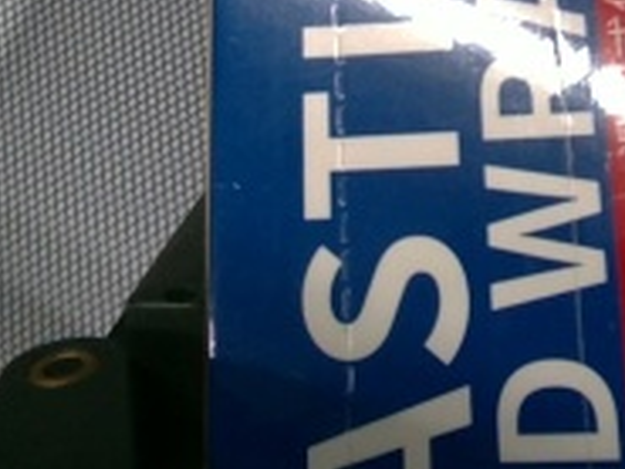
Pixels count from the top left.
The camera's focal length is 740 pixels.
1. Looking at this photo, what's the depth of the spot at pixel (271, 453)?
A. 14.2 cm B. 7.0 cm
B. 7.0 cm
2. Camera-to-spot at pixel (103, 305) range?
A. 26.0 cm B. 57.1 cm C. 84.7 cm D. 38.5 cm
A. 26.0 cm
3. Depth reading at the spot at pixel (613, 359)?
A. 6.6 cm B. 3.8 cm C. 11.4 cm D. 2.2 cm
A. 6.6 cm
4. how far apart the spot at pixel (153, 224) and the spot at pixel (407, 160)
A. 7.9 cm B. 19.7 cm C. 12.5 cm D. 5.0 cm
B. 19.7 cm
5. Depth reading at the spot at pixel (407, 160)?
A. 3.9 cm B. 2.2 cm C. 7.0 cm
C. 7.0 cm
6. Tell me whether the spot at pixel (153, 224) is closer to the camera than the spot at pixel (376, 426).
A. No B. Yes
A. No
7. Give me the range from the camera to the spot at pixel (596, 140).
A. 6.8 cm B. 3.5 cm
A. 6.8 cm
